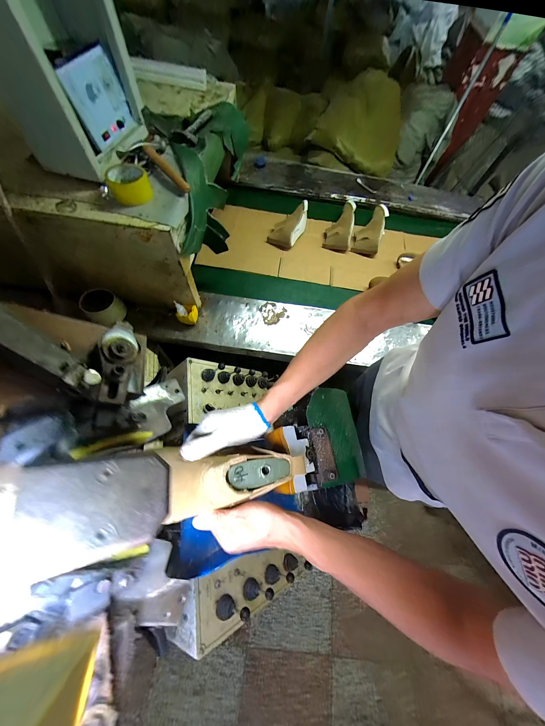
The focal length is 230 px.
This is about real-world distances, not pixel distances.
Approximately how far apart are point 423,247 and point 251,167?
1.002m

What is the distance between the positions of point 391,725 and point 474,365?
71.02 inches

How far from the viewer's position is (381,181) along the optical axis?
129.5 centimetres

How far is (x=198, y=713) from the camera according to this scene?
0.928 metres

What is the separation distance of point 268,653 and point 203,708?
0.295 metres

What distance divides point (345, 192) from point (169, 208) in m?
0.991

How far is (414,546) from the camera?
118.4 cm

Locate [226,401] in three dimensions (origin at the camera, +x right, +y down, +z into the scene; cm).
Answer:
(-14.7, 12.4, 73.6)

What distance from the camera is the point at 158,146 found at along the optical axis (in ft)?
2.222

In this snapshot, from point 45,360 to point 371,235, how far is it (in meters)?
1.263

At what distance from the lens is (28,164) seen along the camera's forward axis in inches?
23.64

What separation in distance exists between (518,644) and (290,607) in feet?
4.229

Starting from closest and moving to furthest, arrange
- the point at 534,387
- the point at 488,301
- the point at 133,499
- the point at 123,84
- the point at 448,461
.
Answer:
the point at 133,499, the point at 534,387, the point at 488,301, the point at 448,461, the point at 123,84

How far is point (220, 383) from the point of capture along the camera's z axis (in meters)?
0.741

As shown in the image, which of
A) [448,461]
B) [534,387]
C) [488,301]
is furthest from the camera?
[448,461]

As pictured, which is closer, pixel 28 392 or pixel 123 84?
pixel 28 392

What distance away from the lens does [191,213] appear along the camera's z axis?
660 millimetres

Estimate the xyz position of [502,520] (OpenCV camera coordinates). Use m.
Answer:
(0.205, 0.140, 0.205)

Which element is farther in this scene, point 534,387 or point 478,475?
point 478,475

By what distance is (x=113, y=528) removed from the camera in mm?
118

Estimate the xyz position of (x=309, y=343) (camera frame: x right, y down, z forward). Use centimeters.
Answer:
(6.6, -3.4, 40.8)

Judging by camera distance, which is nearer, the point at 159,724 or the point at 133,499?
the point at 133,499

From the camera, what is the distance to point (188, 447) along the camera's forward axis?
32.9 centimetres
